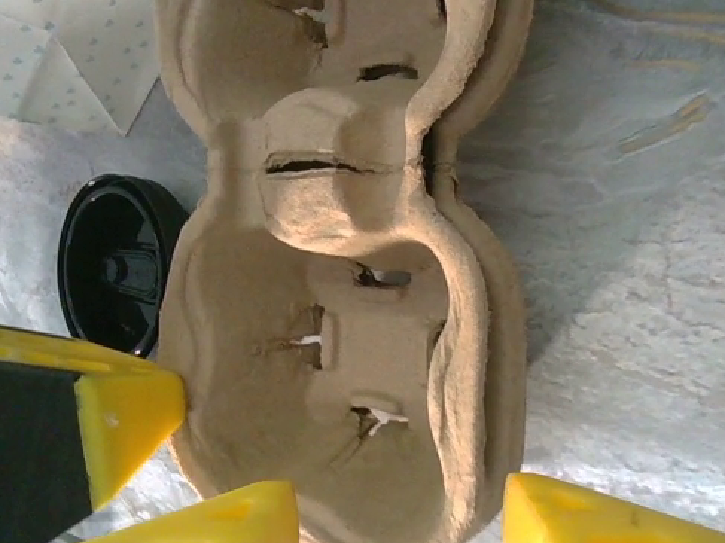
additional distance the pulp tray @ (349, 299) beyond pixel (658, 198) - 4.2 centimeters
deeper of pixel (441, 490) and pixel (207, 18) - Pixel (207, 18)
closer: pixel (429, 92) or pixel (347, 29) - Pixel (429, 92)
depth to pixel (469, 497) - 12.7 centimeters
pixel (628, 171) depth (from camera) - 15.6 centimeters
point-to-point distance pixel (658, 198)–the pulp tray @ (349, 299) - 9.8 centimeters
